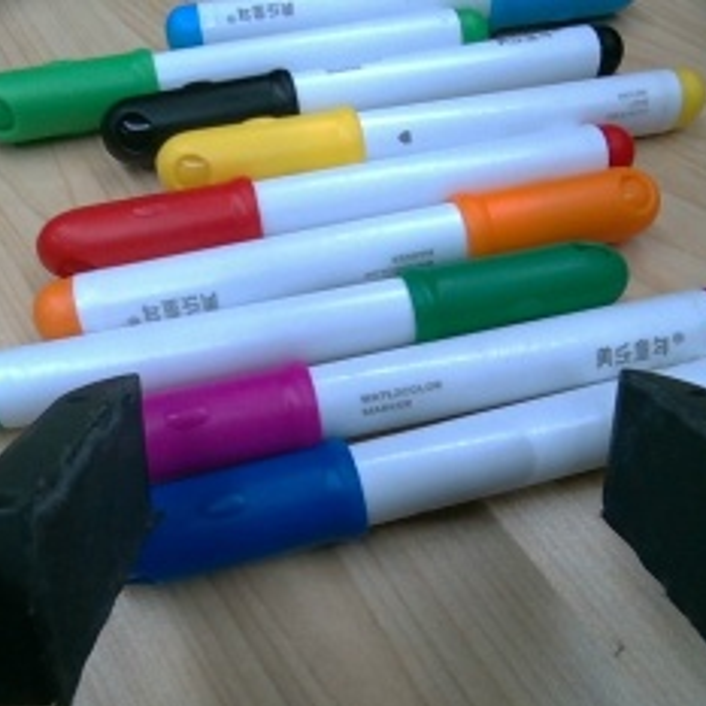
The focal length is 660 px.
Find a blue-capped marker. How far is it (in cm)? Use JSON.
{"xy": [298, 501], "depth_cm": 10.8}
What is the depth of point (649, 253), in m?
0.15
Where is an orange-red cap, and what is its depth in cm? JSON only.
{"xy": [598, 204], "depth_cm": 14.0}
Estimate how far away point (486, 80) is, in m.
0.16
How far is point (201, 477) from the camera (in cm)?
11.1
